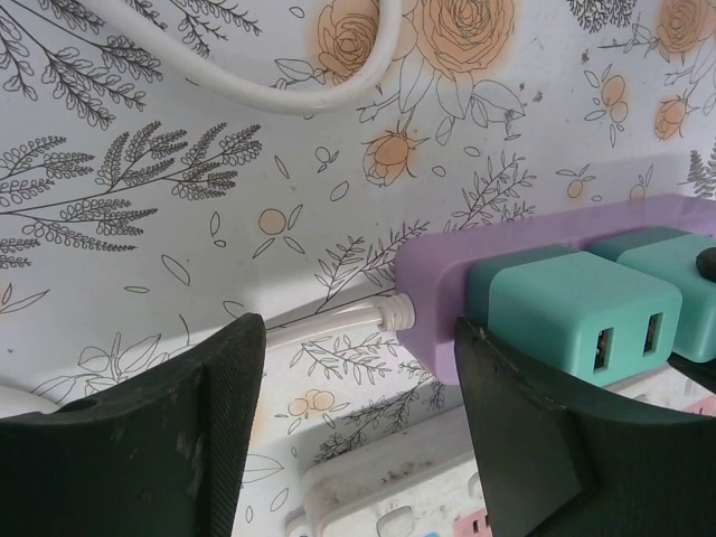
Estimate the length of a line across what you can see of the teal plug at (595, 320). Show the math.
Physical span ~ 5.2 cm
Edges: (491, 281), (670, 348)
Apparent span = sqrt((670 - 491)**2 + (348 - 281)**2) = 191 px
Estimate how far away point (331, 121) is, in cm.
14.7
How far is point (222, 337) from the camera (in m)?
0.118
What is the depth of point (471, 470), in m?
0.178
